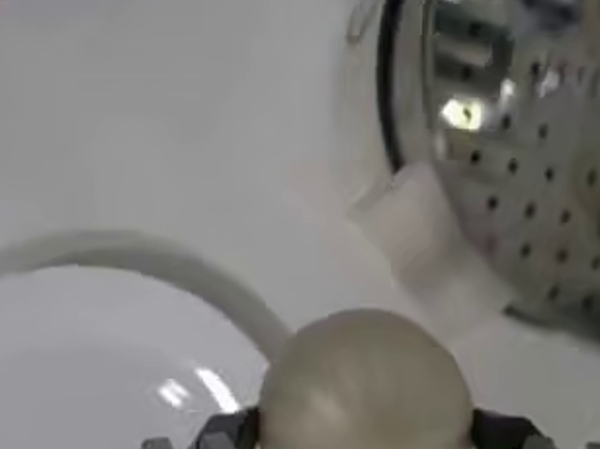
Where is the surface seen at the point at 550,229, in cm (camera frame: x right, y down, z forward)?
(14.4, 0.3, 36.6)

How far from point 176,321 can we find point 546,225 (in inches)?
10.00

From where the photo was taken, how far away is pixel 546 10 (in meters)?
0.365

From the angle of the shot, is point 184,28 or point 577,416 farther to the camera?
point 577,416

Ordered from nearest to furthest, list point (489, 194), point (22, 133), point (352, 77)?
point (489, 194) → point (22, 133) → point (352, 77)

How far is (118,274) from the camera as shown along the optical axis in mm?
440

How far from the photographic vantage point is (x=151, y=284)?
445mm

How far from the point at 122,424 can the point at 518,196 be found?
0.311m

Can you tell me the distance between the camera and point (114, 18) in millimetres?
462

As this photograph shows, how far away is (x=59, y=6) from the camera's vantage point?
45.5cm

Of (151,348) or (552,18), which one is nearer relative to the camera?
(552,18)

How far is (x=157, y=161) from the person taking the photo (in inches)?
18.38

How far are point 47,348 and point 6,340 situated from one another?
0.026 meters

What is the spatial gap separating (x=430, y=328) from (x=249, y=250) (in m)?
0.157

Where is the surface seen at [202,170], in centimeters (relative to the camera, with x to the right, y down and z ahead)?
(-6.9, -3.7, 47.3)

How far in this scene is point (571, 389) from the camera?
52.8 centimetres

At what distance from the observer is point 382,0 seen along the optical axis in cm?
49.7
